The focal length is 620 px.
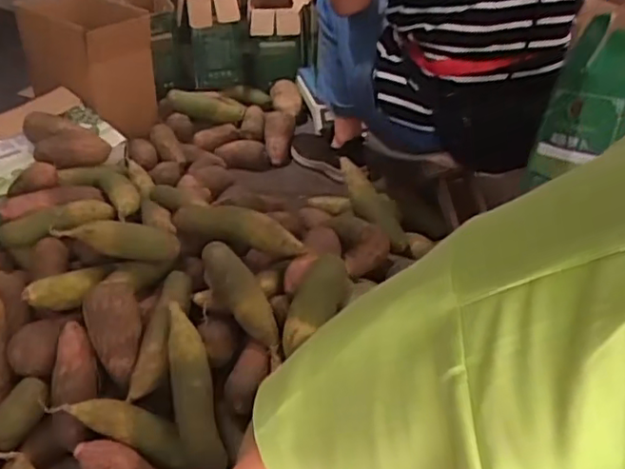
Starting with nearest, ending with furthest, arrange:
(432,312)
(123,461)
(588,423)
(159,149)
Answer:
(588,423) → (432,312) → (123,461) → (159,149)

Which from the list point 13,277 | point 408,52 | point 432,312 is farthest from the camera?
point 408,52

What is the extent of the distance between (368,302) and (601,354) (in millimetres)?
112

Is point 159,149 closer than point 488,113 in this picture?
No

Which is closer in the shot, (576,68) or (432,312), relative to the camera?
(432,312)

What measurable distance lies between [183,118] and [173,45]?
437 millimetres

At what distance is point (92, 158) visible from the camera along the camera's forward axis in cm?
129.9

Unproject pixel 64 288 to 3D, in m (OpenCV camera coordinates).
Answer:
(-0.382, 0.084, 0.913)

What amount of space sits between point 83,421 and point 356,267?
50.7 cm

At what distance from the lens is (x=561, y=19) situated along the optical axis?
1.110m

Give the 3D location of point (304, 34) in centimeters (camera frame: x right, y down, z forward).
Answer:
(-2.5, -57.2, 176.9)

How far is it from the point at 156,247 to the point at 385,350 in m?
0.760

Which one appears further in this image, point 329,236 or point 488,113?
point 488,113

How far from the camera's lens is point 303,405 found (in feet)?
1.076

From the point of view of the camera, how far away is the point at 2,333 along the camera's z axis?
883 millimetres

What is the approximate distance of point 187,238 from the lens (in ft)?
3.339

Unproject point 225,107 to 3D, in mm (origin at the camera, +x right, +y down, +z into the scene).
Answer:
(-235, -342, 1647)

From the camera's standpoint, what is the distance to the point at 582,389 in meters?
0.205

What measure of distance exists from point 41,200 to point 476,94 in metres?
0.791

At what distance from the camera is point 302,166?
152.6 cm

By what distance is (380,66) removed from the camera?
1123 mm

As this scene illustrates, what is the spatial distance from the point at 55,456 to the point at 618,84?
859mm

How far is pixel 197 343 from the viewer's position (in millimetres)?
852
